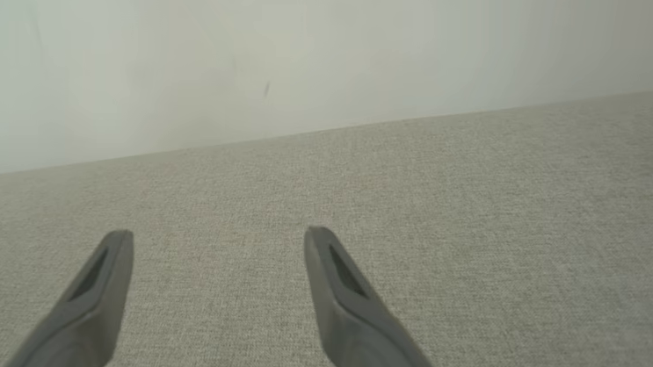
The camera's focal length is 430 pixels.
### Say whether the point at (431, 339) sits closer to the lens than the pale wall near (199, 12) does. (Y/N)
Y

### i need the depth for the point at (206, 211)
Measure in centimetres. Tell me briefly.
Depth: 27 cm.

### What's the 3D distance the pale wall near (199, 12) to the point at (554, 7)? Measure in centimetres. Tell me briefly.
approx 37 cm

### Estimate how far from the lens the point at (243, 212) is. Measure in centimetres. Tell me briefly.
Estimated at 27 cm.

